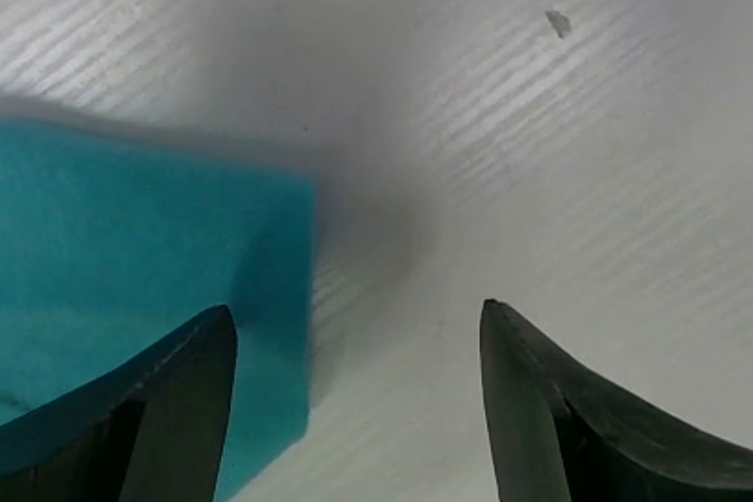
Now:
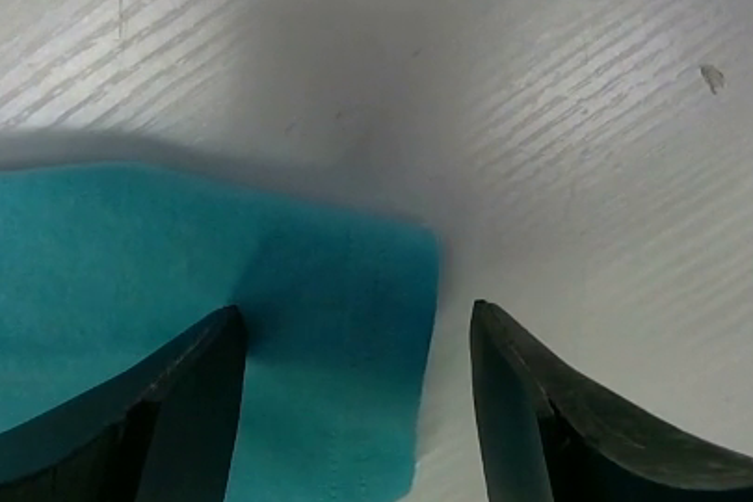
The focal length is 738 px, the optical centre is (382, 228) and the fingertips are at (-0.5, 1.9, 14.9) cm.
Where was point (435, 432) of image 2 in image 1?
[329, 380]
